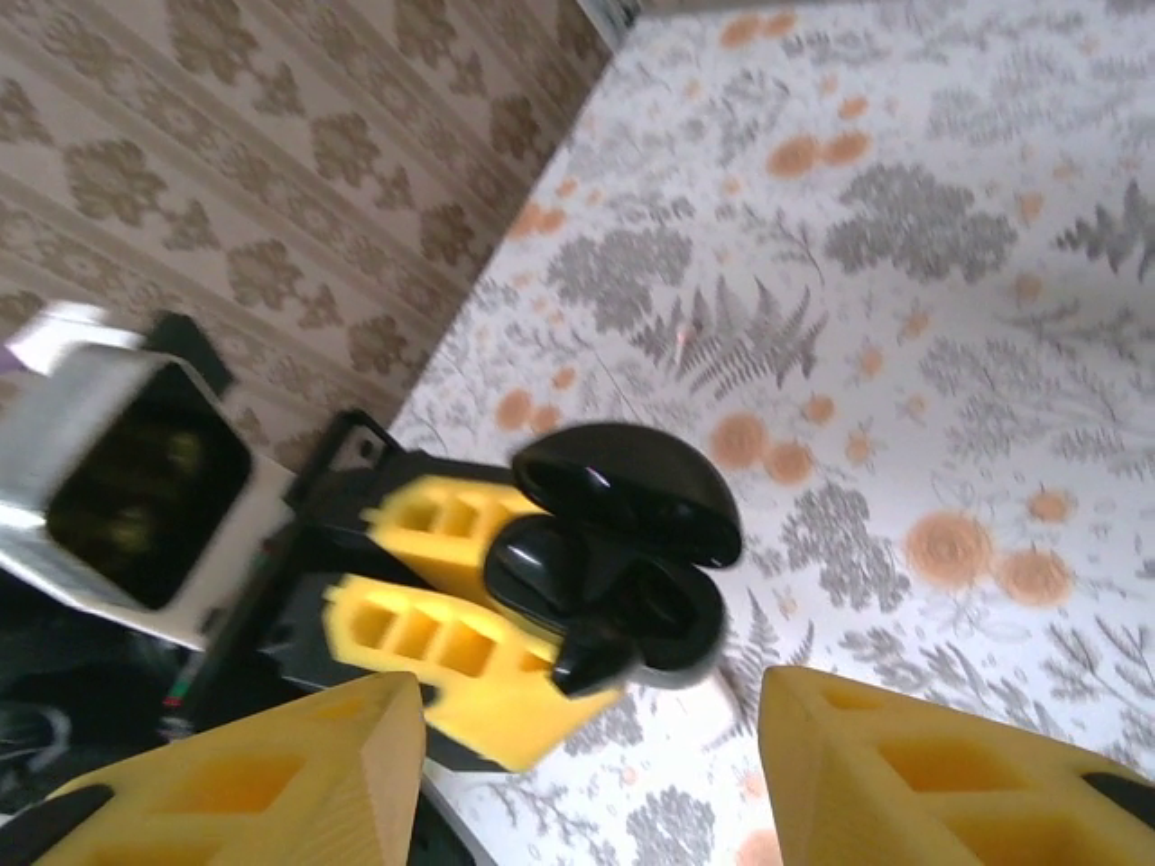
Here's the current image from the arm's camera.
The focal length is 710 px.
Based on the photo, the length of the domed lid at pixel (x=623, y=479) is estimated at 4.0 centimeters.
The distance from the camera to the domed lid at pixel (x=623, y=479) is 12.4 centimeters.
